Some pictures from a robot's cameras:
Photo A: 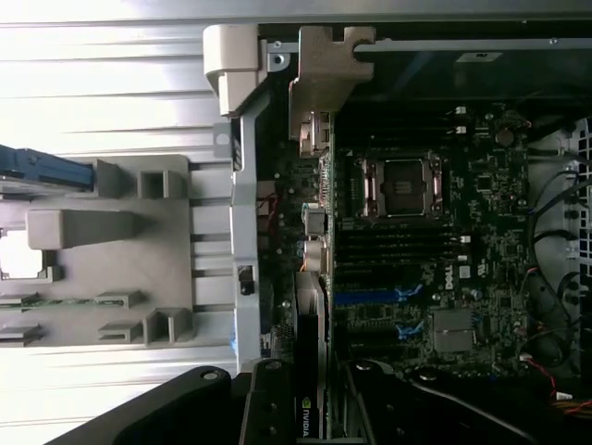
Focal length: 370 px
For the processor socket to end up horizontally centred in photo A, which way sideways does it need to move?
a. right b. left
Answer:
b. left
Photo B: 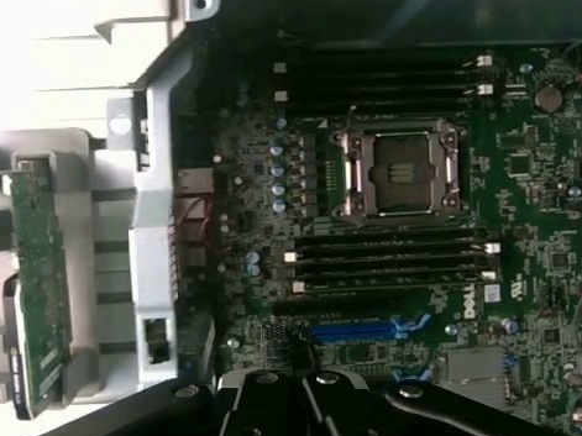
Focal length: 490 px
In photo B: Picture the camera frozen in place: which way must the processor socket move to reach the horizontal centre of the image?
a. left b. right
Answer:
a. left
